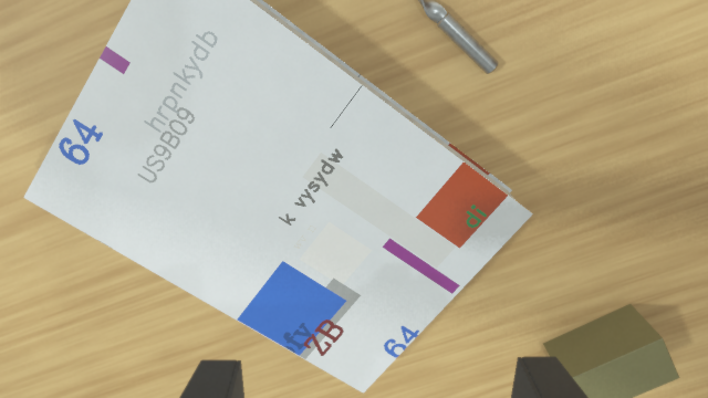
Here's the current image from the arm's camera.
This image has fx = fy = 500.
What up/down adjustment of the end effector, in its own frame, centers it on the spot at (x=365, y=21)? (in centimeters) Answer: Up: 8.2 cm.
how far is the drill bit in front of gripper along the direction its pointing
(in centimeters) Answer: 13.2 cm.
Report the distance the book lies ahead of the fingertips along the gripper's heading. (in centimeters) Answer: 10.8 cm.
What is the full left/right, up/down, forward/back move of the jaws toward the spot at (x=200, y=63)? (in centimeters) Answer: Left: 6.6 cm, then up: 6.8 cm, then forward: 10.9 cm.
